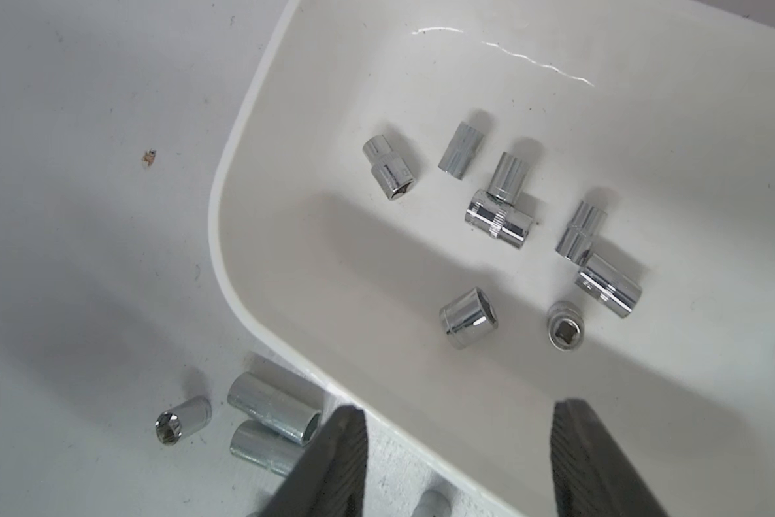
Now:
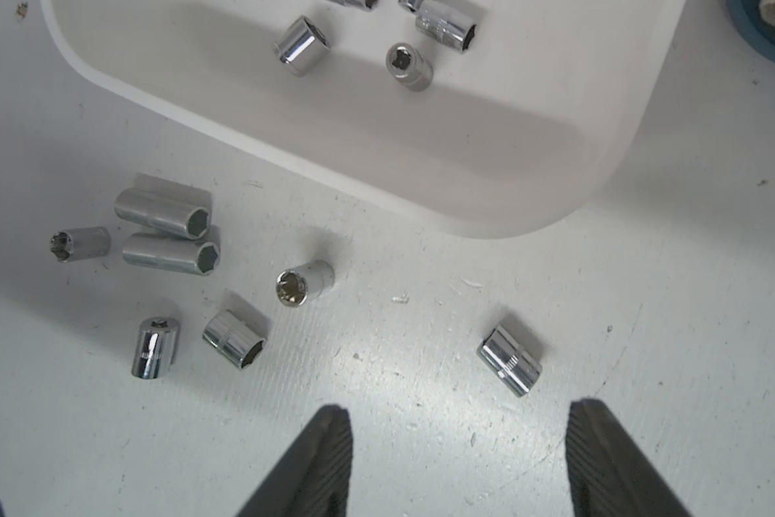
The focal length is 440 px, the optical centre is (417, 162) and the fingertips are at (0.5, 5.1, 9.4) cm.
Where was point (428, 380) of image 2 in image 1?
out of view
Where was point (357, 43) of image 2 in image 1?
[502, 276]
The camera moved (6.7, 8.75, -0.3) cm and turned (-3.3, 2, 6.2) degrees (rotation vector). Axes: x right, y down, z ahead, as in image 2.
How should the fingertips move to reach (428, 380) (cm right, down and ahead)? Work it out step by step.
In image 1: out of view, so can't triangulate
Estimated depth ≈ 20.6 cm
Right of the camera ≈ 0.5 cm
Down from the camera ≈ 9.5 cm
Offset = (right, down, depth) - fingertips = (0.5, 9.5, 20.6) - (0.5, 5.1, 9.4) = (0.0, 4.4, 11.2) cm
Between the fingers? no
